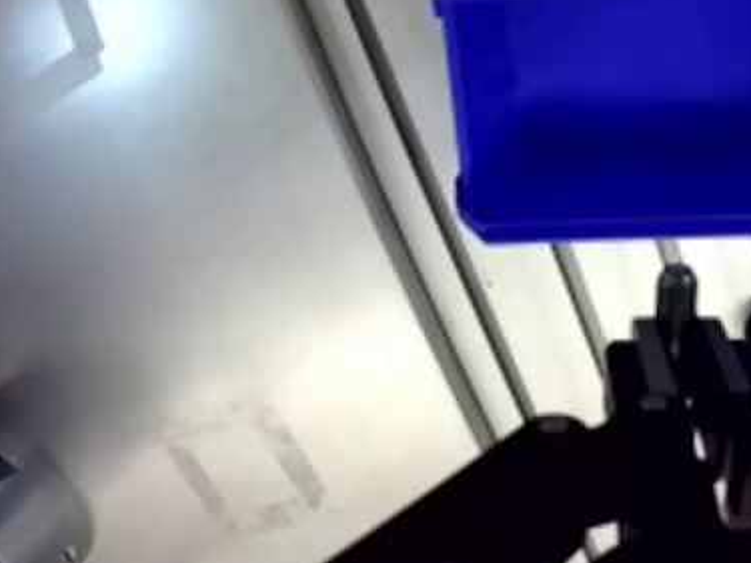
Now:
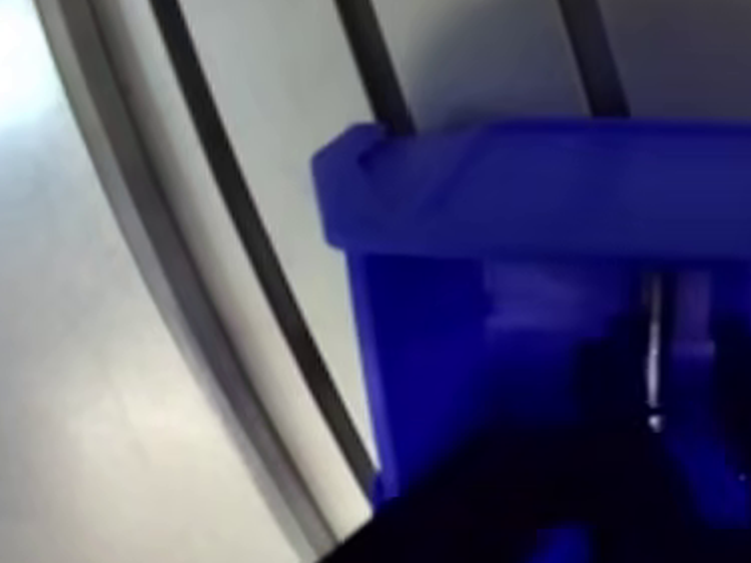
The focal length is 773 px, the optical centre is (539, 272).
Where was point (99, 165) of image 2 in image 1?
[282, 19]
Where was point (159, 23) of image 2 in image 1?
out of view
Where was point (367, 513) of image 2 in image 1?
[440, 245]
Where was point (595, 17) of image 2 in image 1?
out of view
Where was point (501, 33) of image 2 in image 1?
out of view
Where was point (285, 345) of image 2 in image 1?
[392, 125]
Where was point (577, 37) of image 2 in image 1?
out of view
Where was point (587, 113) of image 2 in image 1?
out of view
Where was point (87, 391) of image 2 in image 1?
[252, 177]
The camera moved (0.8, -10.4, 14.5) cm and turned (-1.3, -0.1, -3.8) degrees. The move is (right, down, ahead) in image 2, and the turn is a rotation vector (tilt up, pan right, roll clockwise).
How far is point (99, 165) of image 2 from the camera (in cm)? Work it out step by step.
Match in image 1: (282, 19)
Lens distortion: too large to triangulate
Estimated depth ≈ 18.2 cm
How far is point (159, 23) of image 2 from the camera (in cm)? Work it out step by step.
Match in image 1: out of view, so can't triangulate
Estimated depth ≈ 17.5 cm
